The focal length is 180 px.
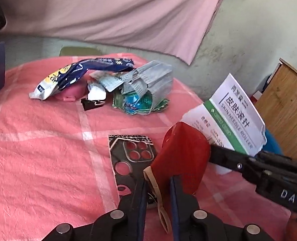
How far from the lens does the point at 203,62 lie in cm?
135.5

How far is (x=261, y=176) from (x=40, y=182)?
0.17 metres

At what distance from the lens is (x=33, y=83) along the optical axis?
0.677 feet

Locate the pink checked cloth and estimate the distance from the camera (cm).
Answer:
[12, 172], 10.7 cm

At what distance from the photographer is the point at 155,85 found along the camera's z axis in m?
0.21

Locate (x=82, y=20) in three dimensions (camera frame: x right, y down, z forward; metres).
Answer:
(-0.361, -0.553, 0.802)

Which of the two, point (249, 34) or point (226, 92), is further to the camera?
point (249, 34)

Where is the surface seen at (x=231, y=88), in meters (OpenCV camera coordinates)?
(0.080, -0.033, 0.157)

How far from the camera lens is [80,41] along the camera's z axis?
0.90 metres

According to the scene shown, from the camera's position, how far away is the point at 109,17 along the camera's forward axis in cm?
84.5

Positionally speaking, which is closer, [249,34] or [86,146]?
[86,146]

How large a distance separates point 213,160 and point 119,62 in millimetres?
172

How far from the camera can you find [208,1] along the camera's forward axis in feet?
3.02

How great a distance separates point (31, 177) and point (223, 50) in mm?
1558

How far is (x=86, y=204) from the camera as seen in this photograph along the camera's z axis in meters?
0.11

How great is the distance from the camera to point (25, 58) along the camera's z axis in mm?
824

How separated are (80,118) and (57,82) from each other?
5.1cm

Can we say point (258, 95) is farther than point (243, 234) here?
Yes
